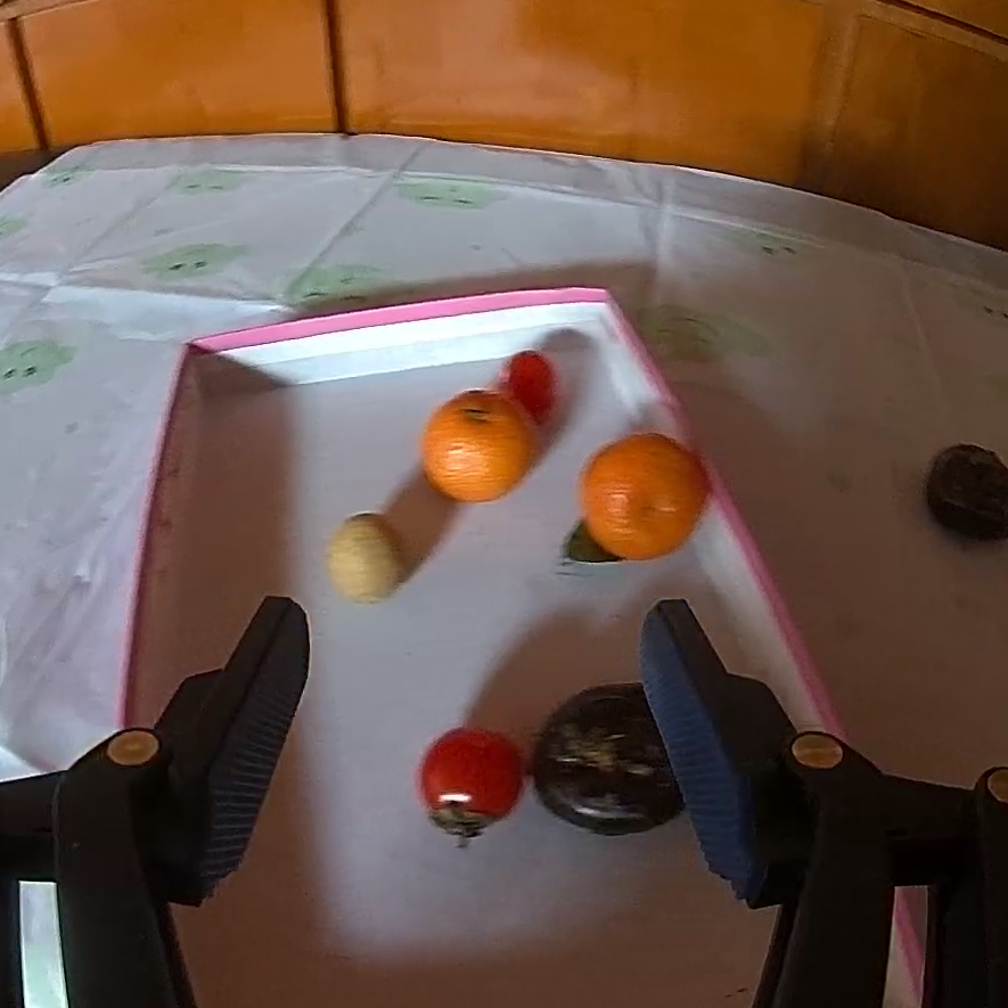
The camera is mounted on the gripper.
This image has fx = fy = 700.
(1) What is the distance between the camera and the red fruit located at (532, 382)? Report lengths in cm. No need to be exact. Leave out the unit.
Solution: 27
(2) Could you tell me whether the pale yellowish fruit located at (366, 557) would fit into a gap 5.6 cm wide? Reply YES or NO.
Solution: YES.
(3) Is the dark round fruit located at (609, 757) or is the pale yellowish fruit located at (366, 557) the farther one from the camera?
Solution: pale yellowish fruit
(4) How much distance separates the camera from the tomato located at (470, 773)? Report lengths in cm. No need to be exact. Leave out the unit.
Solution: 16
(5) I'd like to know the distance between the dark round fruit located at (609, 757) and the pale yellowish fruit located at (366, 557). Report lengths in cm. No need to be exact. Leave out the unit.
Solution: 9
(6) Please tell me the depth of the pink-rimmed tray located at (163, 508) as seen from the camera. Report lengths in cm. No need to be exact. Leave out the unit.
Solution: 22
